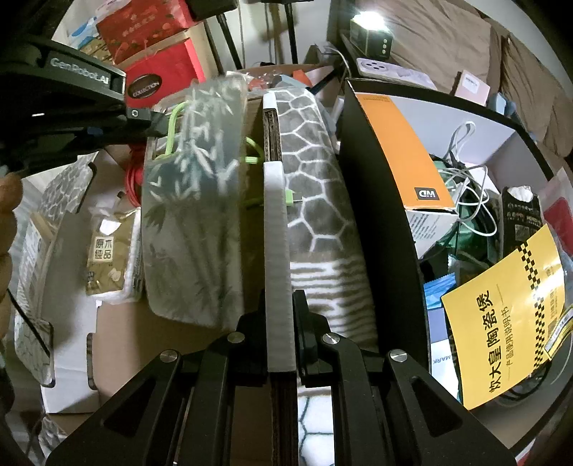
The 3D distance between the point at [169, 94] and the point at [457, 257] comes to 73.5 cm.
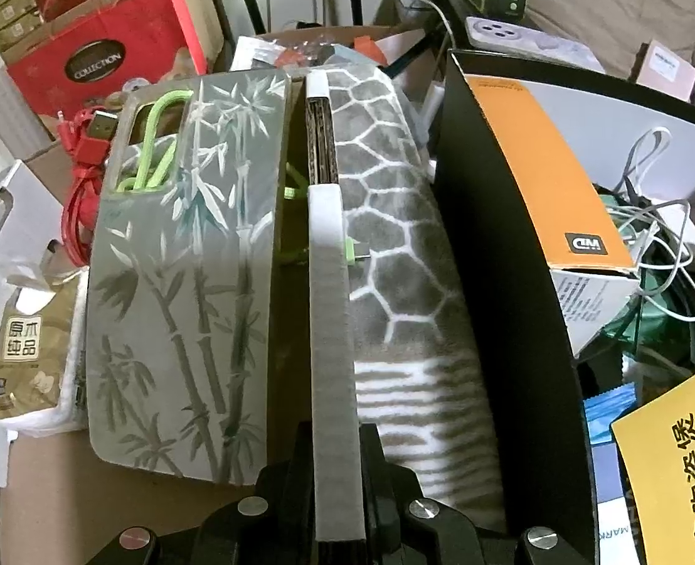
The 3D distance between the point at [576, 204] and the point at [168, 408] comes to 16.1 cm.
